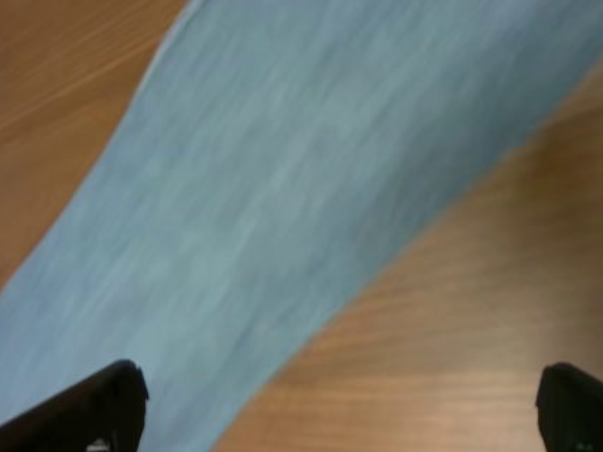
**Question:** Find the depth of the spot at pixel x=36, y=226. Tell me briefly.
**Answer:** I'd say 35.5 cm.

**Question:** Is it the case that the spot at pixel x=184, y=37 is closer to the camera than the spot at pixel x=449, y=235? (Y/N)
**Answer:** N

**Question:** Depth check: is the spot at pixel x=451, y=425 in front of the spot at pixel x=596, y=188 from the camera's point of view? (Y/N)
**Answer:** N

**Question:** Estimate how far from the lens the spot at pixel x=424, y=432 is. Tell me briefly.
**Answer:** Maybe 25.4 cm.

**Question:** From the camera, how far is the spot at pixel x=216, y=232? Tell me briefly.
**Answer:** That's 28.0 cm.

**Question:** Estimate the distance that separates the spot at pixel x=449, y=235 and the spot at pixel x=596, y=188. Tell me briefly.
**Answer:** Around 6.6 cm.

